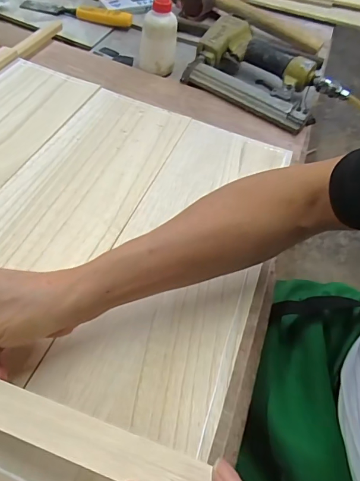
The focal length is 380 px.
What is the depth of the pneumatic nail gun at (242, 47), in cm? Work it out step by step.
Edges: (205, 32), (359, 104)
Actual span ≈ 27.8 cm
Apparent span = √((359 - 205)² + (104 - 32)²) = 170 px
Depth = focal length × actual span / apparent span = 380 × 27.8 / 170 = 62.1 cm
